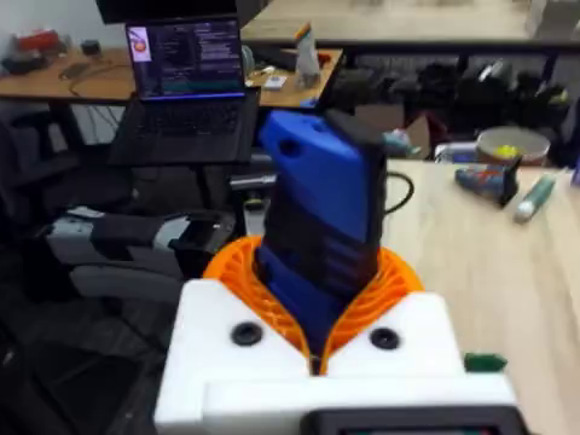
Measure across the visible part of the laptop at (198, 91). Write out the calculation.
Real size ≈ 33.6 cm
Opposite edges: (135, 91), (257, 91)
Size in the image = 257 − 135 = 122 px
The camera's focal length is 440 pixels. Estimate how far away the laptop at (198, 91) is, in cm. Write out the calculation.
Distance from the camera = focal length × real size ÷ size in the image = 440 × 33.6 ÷ 122 = 121.2 cm
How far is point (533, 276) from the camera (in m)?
0.692
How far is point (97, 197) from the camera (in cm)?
160.3
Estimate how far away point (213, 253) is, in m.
0.484
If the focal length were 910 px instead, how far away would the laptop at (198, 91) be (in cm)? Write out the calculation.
Distance from the camera = focal length × real size ÷ size in the image = 910 × 33.6 ÷ 122 = 250.6 cm
